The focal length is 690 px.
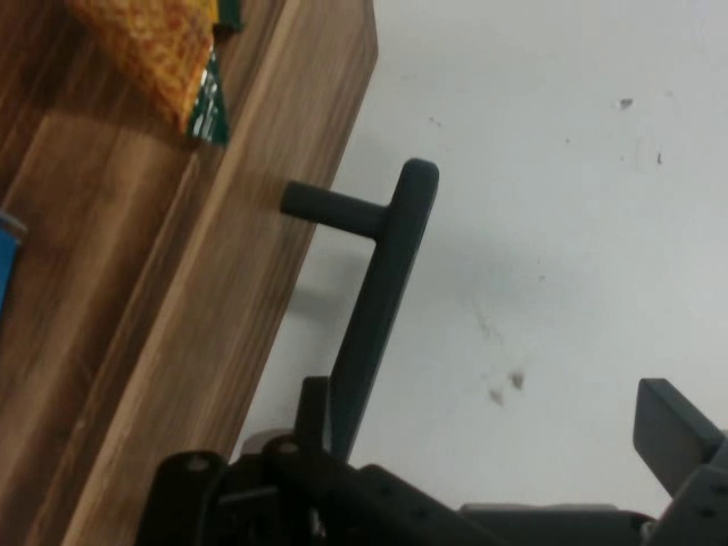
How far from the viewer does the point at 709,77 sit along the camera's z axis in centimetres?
33.9

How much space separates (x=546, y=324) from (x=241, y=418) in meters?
0.144

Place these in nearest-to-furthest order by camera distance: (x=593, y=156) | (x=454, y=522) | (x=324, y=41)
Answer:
(x=454, y=522) < (x=324, y=41) < (x=593, y=156)

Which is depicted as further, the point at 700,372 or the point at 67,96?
the point at 700,372

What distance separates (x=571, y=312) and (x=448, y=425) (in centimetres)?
7.6

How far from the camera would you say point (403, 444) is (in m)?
0.307

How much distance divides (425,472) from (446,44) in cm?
21.5

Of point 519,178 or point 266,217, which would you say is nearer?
point 266,217

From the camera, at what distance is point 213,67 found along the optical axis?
20.0 centimetres

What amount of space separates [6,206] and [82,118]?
0.109ft

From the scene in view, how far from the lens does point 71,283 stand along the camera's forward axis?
192 millimetres

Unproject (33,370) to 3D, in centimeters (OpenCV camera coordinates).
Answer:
(-8.9, 2.6, 18.6)

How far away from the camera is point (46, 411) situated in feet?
0.604

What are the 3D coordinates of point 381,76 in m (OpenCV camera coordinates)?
(0.009, -0.102, 0.359)

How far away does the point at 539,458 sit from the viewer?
0.299 m

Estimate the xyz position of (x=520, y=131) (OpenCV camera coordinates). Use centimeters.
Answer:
(7.7, -7.0, 34.2)

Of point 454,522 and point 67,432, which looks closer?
point 454,522

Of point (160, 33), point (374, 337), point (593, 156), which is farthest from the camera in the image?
point (593, 156)

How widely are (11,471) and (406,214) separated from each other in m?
0.152

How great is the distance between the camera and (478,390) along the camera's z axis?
0.309 metres

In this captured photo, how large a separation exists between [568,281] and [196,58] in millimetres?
199

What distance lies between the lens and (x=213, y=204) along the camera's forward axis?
0.211 metres

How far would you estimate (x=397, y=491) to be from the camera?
0.107 m
